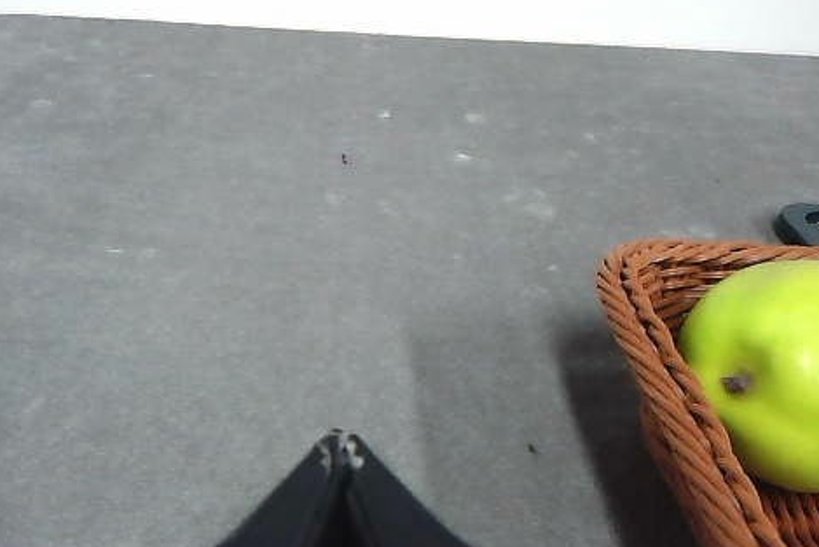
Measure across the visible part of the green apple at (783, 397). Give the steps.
Actual size: about 7.0 cm
Edges: (783, 261), (783, 486)
Apparent size = 486 - 261 = 225 px
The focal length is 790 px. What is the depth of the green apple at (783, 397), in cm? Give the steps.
Distance = focal length * actual size / apparent size = 790 * 7.0 / 225 = 24.6 cm
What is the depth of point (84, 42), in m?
0.661
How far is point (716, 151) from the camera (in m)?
0.539
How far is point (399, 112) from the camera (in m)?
0.570
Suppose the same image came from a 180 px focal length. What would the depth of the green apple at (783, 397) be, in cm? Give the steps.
Distance = focal length * actual size / apparent size = 180 * 7.0 / 225 = 5.6 cm
